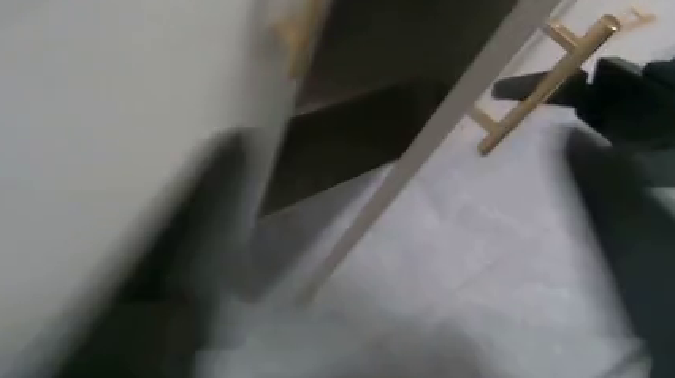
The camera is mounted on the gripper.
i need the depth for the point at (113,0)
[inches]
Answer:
11.0 inches
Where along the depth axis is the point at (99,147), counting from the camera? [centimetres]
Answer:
39.3 centimetres
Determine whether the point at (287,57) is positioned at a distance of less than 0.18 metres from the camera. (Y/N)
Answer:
N
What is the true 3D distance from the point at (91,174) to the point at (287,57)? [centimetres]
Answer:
18.1 centimetres
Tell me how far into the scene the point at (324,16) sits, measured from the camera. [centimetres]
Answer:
39.0 centimetres
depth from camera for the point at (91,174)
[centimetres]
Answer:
42.1 centimetres
